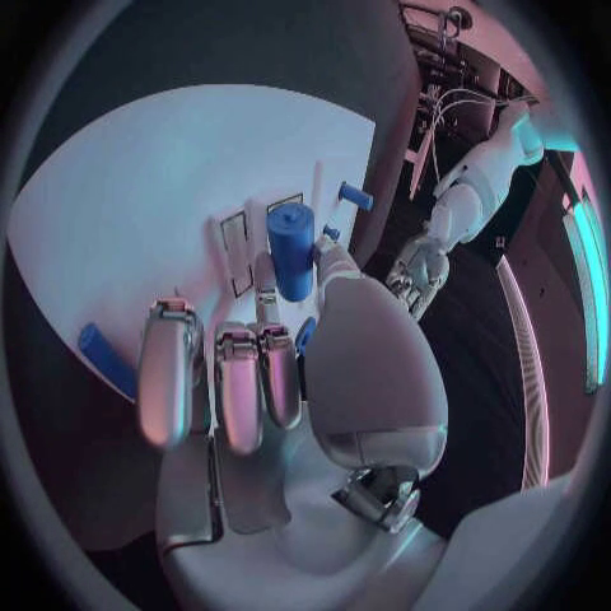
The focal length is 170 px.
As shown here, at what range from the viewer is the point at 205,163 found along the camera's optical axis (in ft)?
0.26

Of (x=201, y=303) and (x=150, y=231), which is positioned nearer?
(x=150, y=231)

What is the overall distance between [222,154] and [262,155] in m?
0.03

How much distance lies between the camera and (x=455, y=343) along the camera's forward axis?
2.718 ft

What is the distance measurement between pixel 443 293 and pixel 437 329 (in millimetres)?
318

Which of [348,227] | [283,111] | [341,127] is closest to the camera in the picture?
[283,111]

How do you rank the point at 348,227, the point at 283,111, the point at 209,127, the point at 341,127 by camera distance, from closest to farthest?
the point at 209,127
the point at 283,111
the point at 341,127
the point at 348,227

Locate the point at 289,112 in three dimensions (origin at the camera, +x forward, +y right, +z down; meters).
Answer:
(0.102, -0.009, -0.119)

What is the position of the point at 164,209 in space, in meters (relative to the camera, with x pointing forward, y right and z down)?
(0.073, -0.076, -0.042)

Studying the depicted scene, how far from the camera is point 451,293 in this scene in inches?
40.41

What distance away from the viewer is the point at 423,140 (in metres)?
0.96

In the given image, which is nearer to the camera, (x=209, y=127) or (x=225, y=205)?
(x=209, y=127)

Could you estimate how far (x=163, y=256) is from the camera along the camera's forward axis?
8.3cm

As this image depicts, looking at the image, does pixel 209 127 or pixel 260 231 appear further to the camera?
pixel 260 231

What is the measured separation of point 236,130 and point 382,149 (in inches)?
13.70

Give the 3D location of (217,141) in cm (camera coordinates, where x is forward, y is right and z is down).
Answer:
(7.8, -5.0, -7.7)

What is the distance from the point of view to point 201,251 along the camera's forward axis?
0.10 metres

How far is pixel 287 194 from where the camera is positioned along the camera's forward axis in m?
0.14

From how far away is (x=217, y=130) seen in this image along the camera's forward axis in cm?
7.4

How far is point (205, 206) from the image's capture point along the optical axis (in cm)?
9.3

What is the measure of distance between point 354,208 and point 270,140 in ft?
0.72

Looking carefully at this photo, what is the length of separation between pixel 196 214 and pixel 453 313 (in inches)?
56.24

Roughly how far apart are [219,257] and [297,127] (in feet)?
0.35
